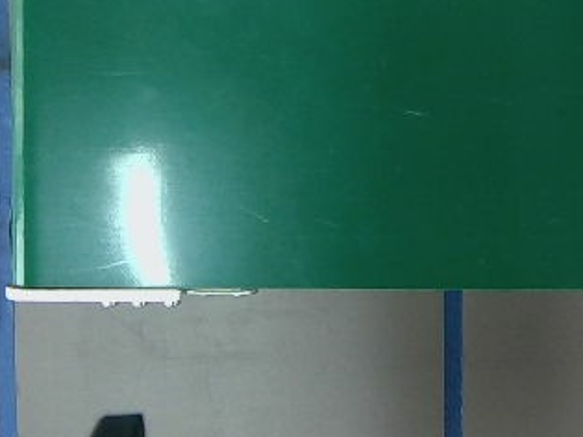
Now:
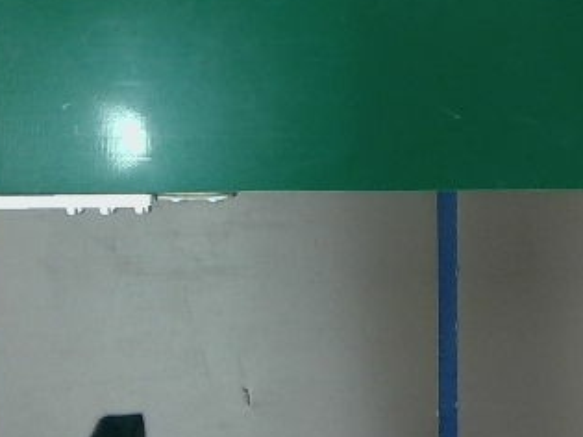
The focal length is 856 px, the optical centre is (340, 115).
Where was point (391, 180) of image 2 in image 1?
[401, 279]
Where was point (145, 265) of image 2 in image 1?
[169, 349]
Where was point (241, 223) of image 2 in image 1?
[260, 310]
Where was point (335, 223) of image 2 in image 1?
[348, 311]
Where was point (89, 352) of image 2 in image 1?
hidden
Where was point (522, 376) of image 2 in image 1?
out of view
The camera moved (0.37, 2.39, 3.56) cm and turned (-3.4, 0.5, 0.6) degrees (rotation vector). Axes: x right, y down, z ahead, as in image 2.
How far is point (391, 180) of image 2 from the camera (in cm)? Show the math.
In image 1: (401, 279)
Lens distortion: small
Without the rotation = (401, 279) rotated by (3.4, -0.5, -0.6) degrees = (394, 226)
Shift in y = 226 - 180 = 46 px
Pixels from centre = 226 - 115 = 111 px
Depth = (focal length * move down - pixels from centre * move ahead) / shift = (856 * 2.39 - 111 * 3.56) / 46 = (2045.84 - 395.16) / 46 = 1650.68 / 46 = 35.9 cm
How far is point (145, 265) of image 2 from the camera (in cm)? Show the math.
In image 1: (169, 349)
Lens distortion: small
Without the rotation = (169, 349) rotated by (3.4, -0.5, -0.6) degrees = (166, 297)
Shift in y = 297 - 265 = 32 px
Pixels from centre = 297 - 115 = 182 px
Depth = (focal length * move down - pixels from centre * move ahead) / shift = (856 * 2.39 - 182 * 3.56) / 32 = (2045.84 - 647.92) / 32 = 1397.92 / 32 = 43.7 cm
